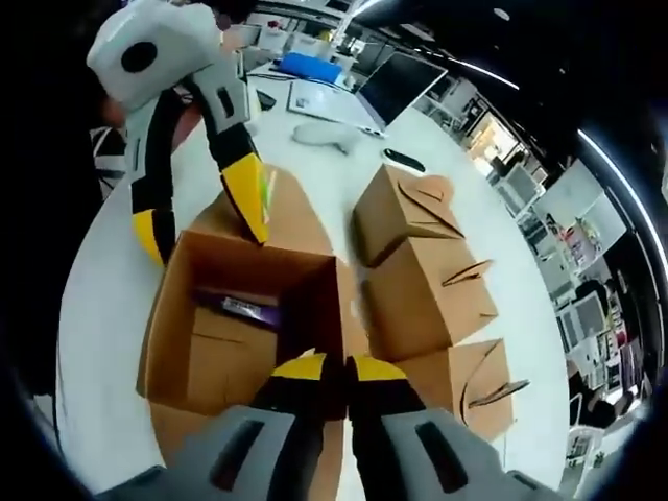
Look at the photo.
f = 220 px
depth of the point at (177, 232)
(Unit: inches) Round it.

The point at (177, 232) sits about 7 in away.

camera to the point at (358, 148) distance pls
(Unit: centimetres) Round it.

That's 41 cm.

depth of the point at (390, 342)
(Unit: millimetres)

Estimated at 180 mm.

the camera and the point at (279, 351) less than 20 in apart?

yep

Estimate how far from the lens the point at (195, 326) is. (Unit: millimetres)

Estimated at 142 mm.

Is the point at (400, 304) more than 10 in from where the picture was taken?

nope

